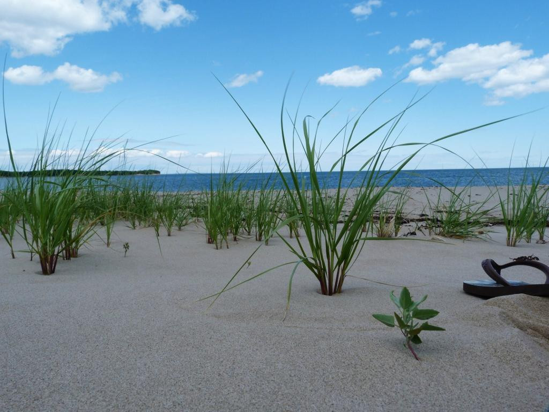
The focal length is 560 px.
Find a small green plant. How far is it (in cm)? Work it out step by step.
Pixel: (409, 318)
Edge pixels: (391, 292), (418, 359)
Apparent size = sqrt((418 - 391)^2 + (359 - 292)^2) = 72 px
Physical size ≈ 8.8 cm
Depth = focal length * physical size / apparent size = 560 * 8.8 / 72 = 68.4 cm
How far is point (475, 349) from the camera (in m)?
0.678
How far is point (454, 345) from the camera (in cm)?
68.8
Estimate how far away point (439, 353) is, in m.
0.668
